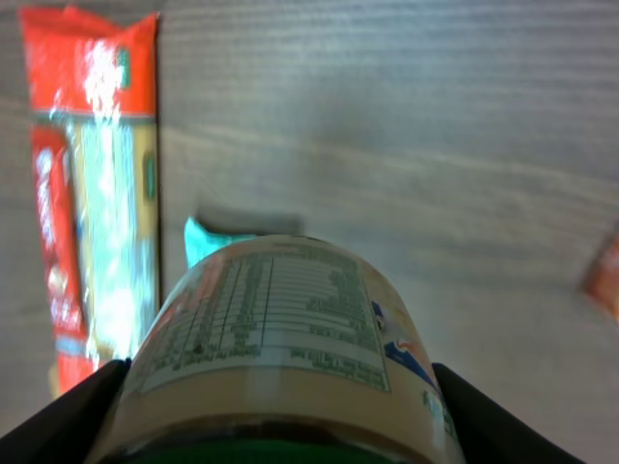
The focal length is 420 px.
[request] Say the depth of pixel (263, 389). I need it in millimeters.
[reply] Approx. 61 millimeters
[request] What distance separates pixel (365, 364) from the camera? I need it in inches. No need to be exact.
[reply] Approx. 3 inches
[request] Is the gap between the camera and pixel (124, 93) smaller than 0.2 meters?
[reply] No
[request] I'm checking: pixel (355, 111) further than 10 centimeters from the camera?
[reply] Yes
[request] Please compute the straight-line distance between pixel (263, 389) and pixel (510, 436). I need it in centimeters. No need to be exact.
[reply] Approx. 4 centimeters
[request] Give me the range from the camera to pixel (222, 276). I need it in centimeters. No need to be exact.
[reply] Approx. 9 centimeters
